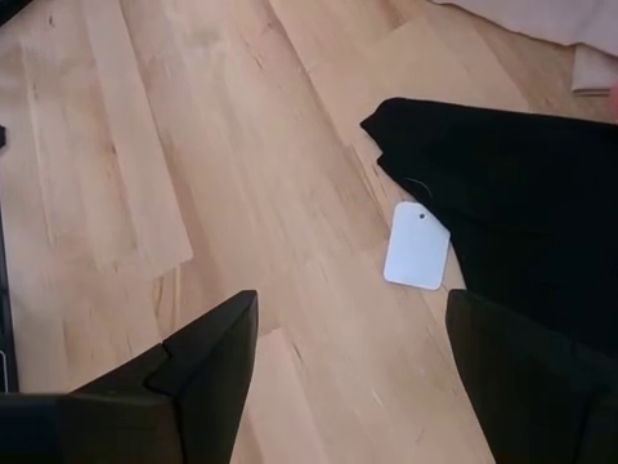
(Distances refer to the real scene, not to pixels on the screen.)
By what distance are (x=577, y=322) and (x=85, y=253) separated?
373 mm

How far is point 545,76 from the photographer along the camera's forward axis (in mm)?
254

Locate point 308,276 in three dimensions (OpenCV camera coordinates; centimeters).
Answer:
(0.0, 3.0, 28.3)

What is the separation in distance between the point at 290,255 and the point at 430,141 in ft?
0.396

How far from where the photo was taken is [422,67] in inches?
11.35

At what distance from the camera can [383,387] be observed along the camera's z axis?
0.809 feet

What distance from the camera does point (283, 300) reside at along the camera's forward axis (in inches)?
11.24

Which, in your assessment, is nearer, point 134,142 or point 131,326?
point 131,326

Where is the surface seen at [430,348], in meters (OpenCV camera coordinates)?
(0.071, 0.068, 0.242)

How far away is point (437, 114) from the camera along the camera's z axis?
27.1 cm

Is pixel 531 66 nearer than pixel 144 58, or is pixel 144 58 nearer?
pixel 531 66

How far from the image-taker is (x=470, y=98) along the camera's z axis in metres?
0.269

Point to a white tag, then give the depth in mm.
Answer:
(417, 245), 258 mm

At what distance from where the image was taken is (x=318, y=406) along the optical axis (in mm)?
258

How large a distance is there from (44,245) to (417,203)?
0.343 m

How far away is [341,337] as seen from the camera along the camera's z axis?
0.866ft

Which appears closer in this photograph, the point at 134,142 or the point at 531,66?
the point at 531,66

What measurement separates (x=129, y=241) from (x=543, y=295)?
309 millimetres
